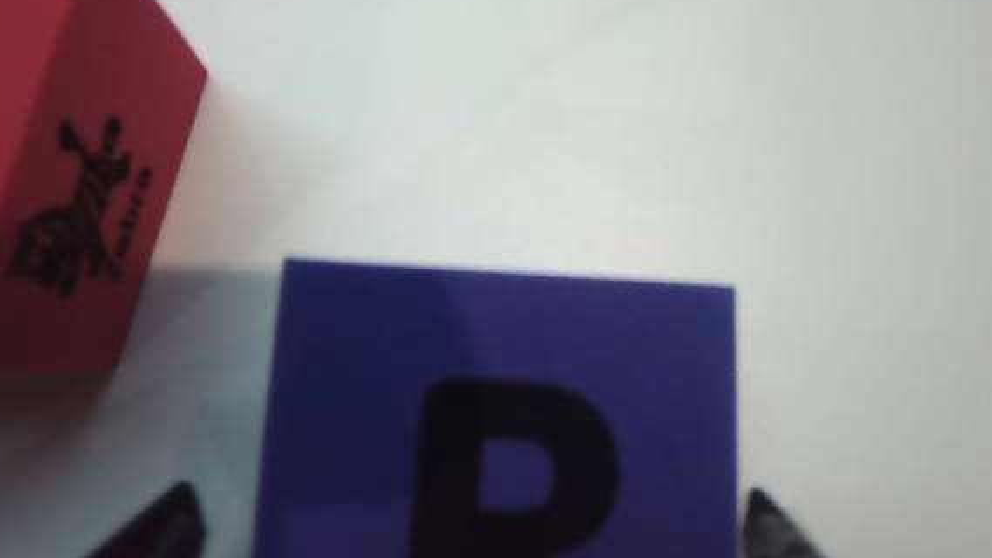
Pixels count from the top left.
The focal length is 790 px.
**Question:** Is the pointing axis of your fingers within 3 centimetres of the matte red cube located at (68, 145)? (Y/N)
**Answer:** N

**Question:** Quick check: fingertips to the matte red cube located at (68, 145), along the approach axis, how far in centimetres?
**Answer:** about 1.9 centimetres

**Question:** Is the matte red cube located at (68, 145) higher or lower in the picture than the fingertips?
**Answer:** higher

